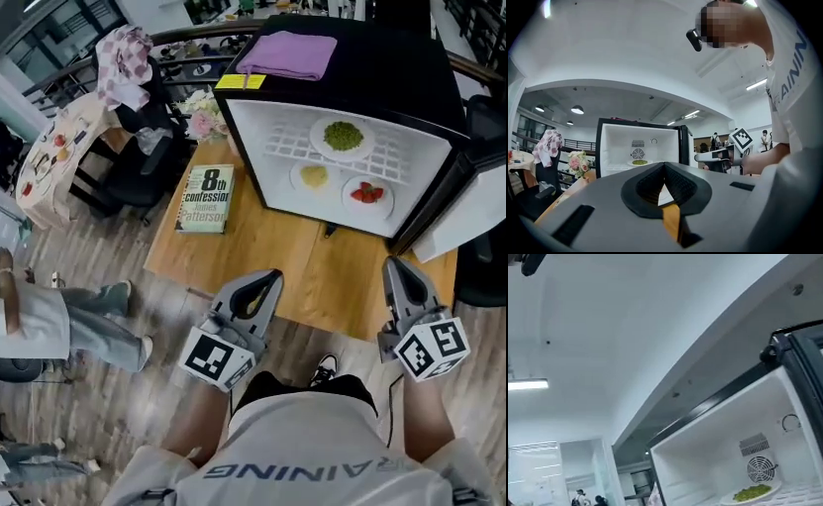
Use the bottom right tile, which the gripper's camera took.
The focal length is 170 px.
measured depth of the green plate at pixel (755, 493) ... 26.7 centimetres
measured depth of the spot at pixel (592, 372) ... 368.6 centimetres
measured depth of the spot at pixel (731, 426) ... 37.2 centimetres
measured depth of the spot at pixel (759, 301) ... 125.3 centimetres
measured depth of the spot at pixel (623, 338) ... 312.2 centimetres
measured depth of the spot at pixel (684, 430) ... 32.9 centimetres
